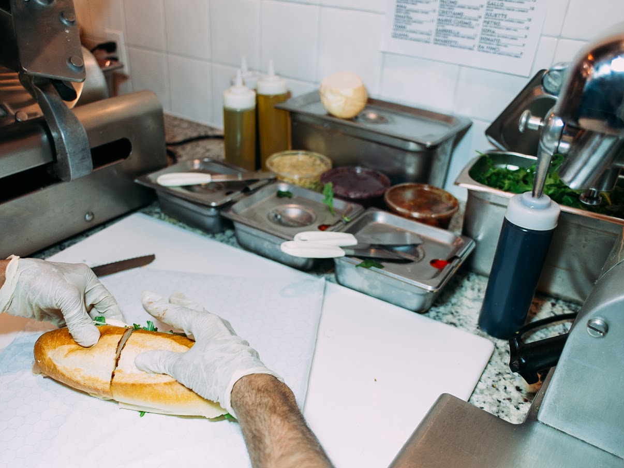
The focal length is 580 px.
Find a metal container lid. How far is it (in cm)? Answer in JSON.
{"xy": [383, 121], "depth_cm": 97.4}
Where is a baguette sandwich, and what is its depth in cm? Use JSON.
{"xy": [120, 370], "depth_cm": 63.9}
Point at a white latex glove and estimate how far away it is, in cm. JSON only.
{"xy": [203, 355], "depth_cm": 62.5}
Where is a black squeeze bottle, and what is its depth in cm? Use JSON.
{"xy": [517, 262], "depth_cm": 66.2}
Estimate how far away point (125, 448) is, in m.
0.598
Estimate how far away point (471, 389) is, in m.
0.666
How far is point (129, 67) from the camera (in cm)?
132.6
